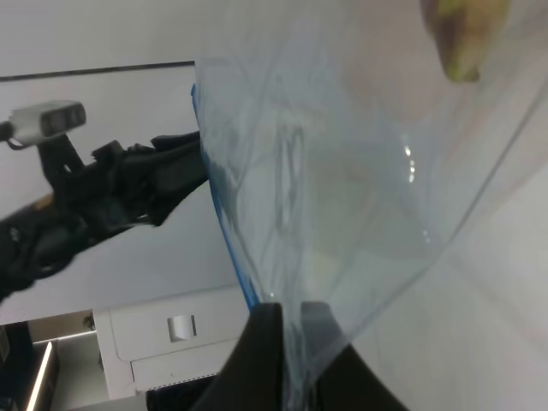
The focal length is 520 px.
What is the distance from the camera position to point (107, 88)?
0.533 m

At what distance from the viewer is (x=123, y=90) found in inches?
21.10

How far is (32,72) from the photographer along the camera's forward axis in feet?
1.673

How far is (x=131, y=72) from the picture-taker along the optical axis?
528 mm
